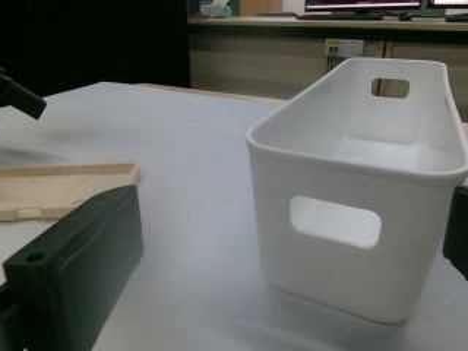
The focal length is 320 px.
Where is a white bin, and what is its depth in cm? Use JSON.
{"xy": [382, 138], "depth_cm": 37.4}
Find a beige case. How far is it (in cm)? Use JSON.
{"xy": [25, 193], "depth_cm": 28.8}
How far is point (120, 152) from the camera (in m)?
0.370
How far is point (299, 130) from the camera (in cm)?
22.4
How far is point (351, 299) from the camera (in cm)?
16.4
